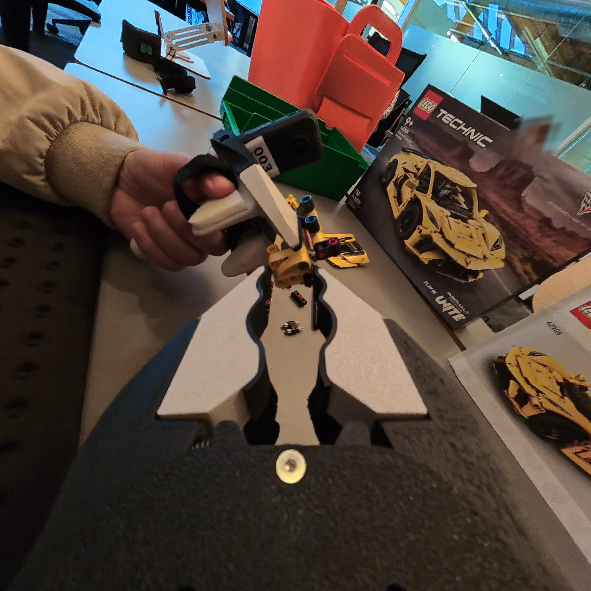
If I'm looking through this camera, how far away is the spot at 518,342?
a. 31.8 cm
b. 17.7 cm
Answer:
a
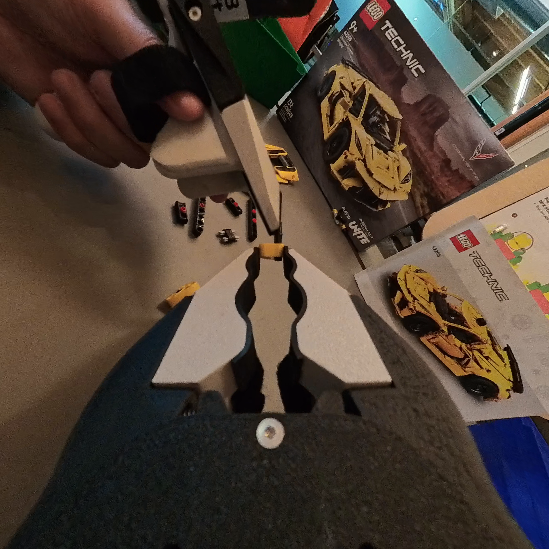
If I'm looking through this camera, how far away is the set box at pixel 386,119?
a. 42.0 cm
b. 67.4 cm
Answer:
a
